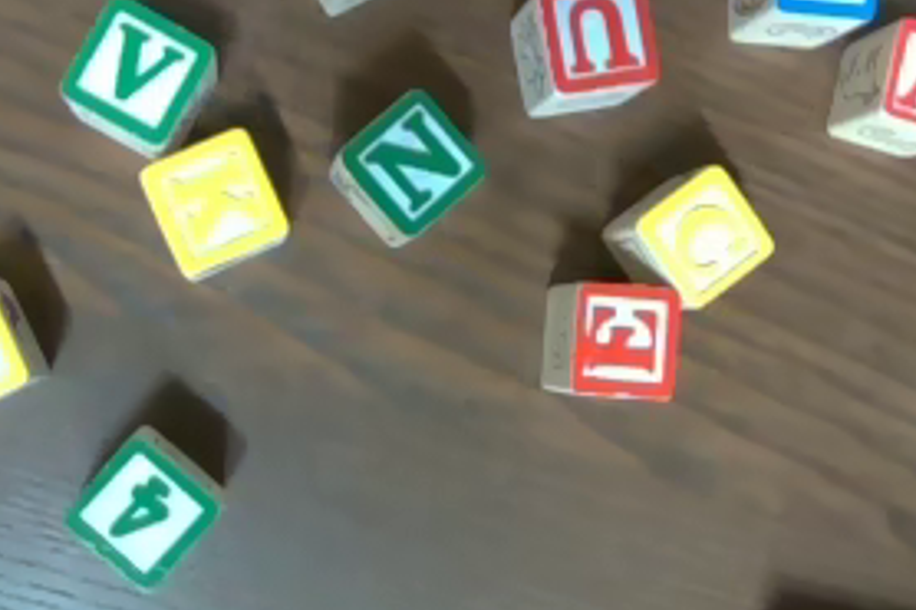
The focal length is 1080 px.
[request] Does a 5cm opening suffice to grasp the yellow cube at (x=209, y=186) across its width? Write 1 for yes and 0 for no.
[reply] 1
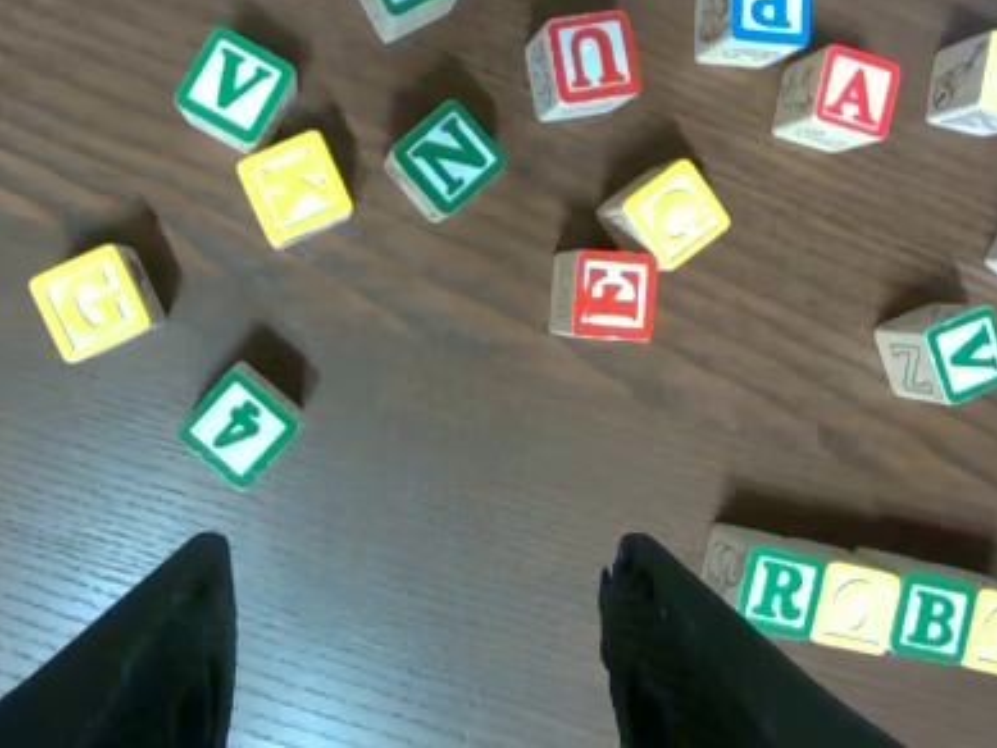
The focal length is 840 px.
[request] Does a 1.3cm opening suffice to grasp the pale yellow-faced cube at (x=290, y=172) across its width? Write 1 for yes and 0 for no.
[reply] 0
